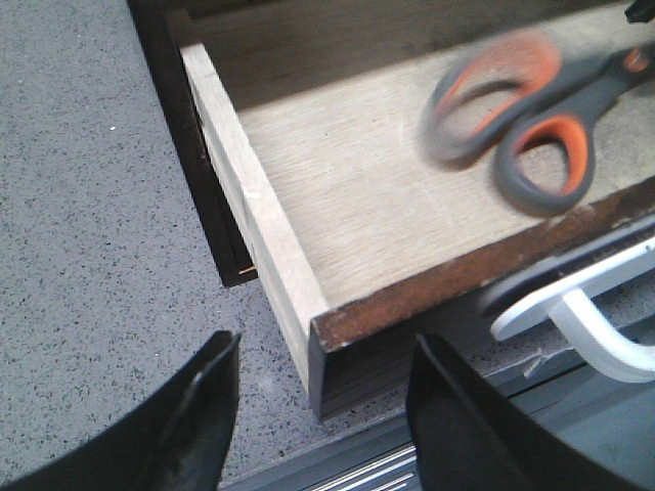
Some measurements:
The forward offset of the open drawer at (268, 221) from the gripper's fingertips along the gripper's axis is 5 centimeters.
With the gripper as reference, the open drawer at (268, 221) sits to the left.
In the gripper's camera frame, the direction toward the open drawer at (268, 221) is up.
